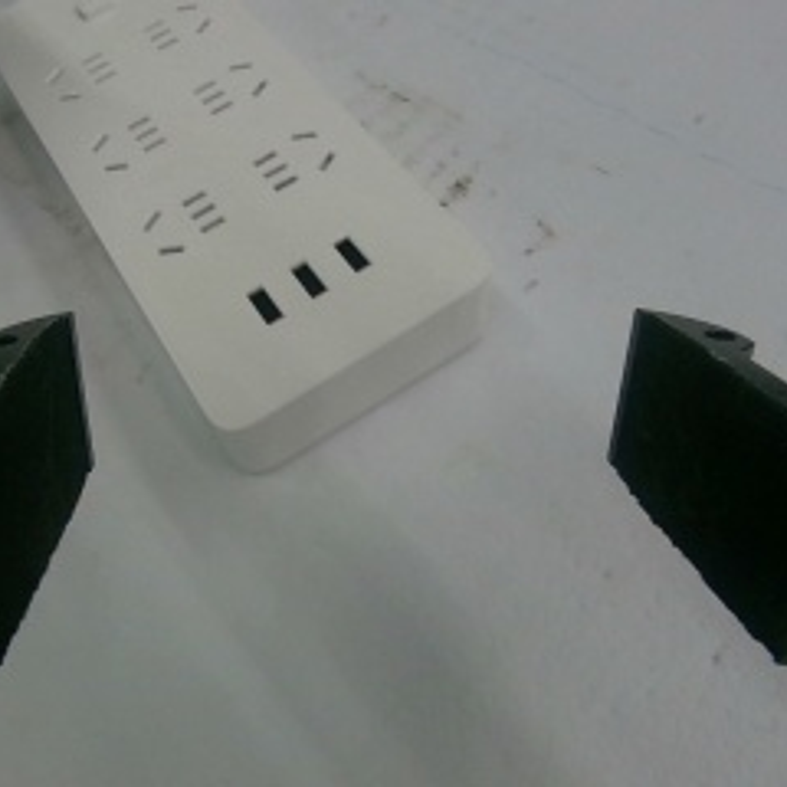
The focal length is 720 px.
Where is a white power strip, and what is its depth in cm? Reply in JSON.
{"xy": [306, 273], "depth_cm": 19.5}
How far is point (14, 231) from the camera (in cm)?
26.4
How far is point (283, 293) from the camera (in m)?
0.194
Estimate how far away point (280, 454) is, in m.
0.196
